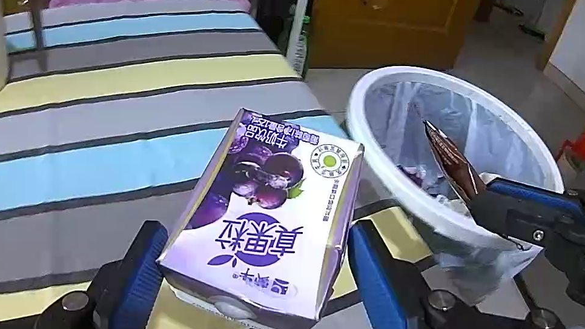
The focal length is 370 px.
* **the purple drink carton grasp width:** 0.05m.
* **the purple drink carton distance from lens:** 0.11m.
